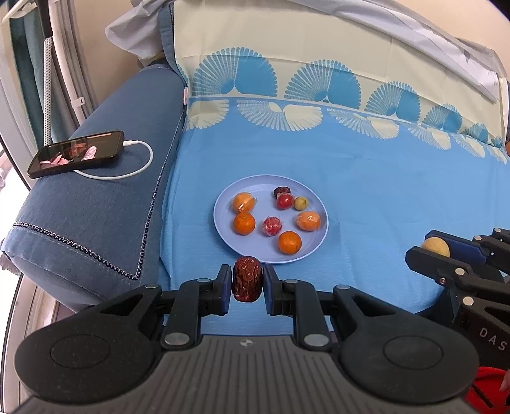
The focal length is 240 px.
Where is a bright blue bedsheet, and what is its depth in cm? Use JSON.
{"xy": [367, 178], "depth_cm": 50.6}
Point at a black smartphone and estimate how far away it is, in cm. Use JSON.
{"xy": [76, 153], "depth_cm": 26.7}
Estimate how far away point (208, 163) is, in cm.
51.8
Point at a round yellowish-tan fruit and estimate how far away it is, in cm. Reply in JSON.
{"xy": [435, 246], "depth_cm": 12.9}
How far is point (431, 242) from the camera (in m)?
0.133
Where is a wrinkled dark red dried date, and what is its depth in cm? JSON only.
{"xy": [247, 279], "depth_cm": 13.0}
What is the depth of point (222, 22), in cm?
52.4
